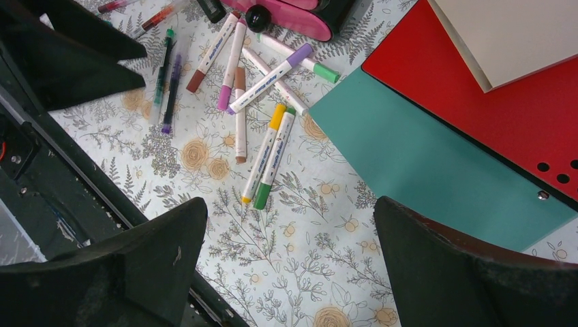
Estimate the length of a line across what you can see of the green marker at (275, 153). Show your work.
True span ≈ 12.3 cm
Edges: (257, 208), (292, 108)
Span in the image = √((292 − 257)² + (208 − 108)²) = 106 px
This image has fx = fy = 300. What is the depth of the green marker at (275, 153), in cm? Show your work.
Distance = focal length × true span ÷ span in the image = 300 × 12.3 ÷ 106 = 34.8 cm
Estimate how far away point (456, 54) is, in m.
0.287
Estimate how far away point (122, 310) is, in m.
0.076
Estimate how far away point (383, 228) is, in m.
0.135
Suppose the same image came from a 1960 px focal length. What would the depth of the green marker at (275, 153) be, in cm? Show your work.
Distance = focal length × true span ÷ span in the image = 1960 × 12.3 ÷ 106 = 227.4 cm
